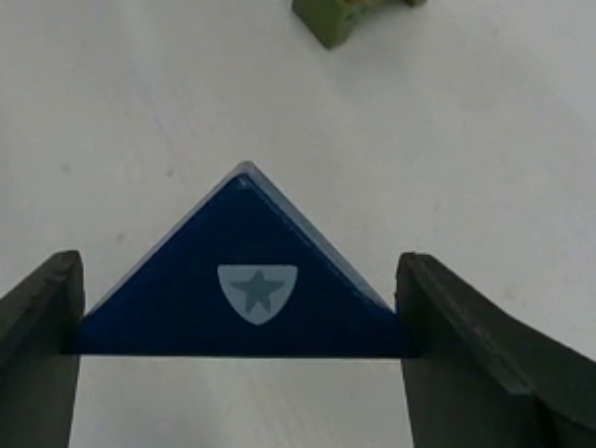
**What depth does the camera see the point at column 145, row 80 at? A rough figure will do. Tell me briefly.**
The point at column 145, row 80 sits about 33 centimetres away.

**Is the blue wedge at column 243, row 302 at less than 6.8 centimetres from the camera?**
No.

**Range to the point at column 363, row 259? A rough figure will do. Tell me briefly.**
Maybe 31 centimetres.

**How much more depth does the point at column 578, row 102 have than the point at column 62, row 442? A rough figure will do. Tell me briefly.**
Looks like 24 centimetres.

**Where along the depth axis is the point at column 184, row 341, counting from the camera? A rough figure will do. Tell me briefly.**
I'd estimate 12 centimetres.

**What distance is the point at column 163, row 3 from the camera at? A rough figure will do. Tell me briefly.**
Roughly 35 centimetres.

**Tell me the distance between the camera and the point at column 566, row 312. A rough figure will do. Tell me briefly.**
31 centimetres or so.

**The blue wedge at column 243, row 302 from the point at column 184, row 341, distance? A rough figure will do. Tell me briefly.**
About 1 centimetre, straight-line.

